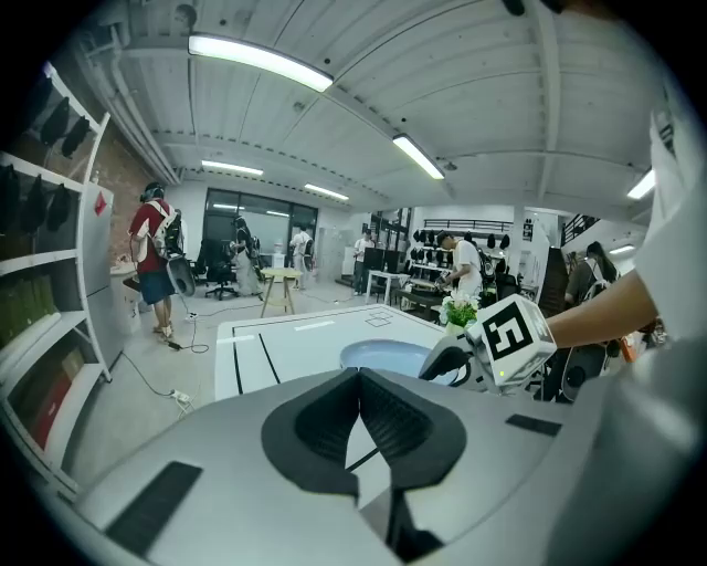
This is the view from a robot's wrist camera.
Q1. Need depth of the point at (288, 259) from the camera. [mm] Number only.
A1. 5125

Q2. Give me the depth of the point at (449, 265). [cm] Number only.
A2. 326.3

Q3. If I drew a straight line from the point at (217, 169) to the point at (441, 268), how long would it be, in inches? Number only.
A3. 229.7

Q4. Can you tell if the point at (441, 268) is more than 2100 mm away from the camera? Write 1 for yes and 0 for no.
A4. 1

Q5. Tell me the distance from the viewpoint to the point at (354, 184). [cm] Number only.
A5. 387.0

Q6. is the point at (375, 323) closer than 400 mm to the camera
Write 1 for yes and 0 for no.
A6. 0

